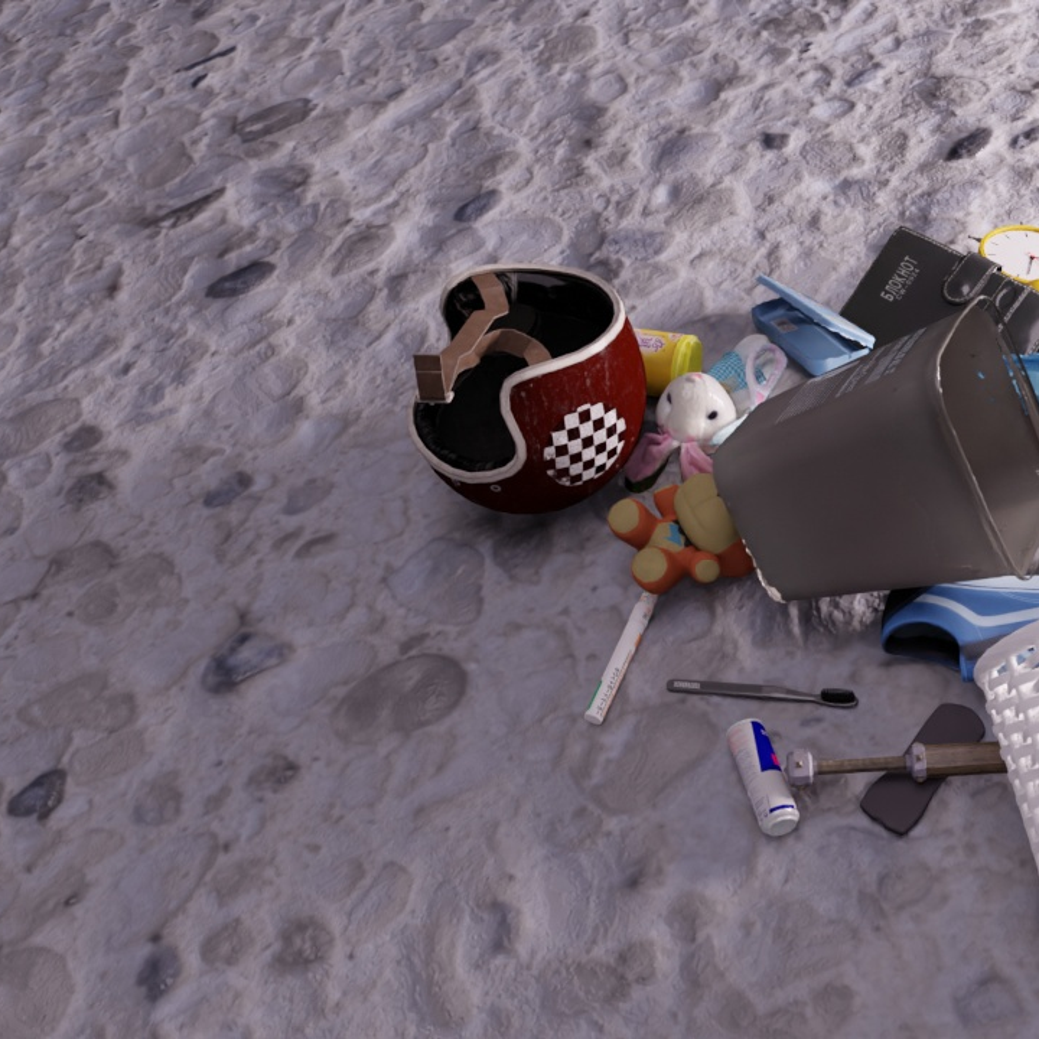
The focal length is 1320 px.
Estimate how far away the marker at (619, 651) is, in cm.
117.0
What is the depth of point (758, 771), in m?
1.043
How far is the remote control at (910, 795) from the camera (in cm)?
105.2
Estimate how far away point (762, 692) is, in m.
1.116
